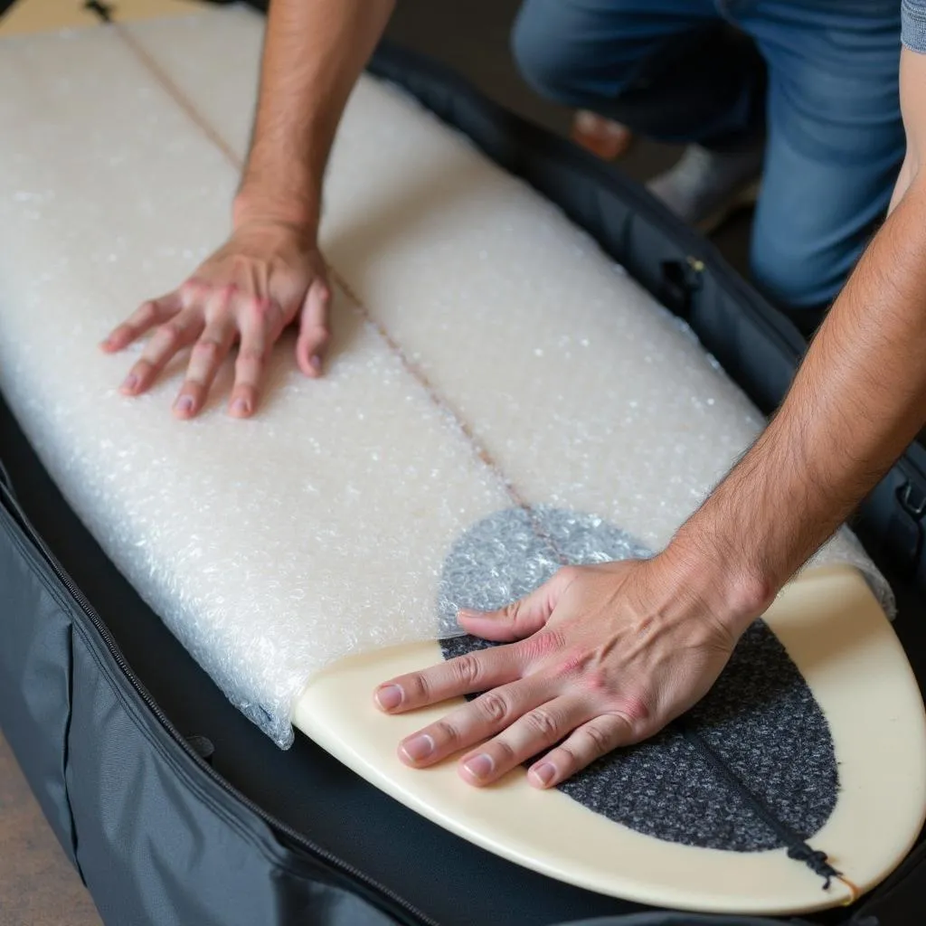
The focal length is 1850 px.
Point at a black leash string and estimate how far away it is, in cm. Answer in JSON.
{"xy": [766, 813], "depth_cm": 89.0}
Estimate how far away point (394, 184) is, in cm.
126.9
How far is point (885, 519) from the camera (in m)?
1.08
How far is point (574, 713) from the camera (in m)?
0.90
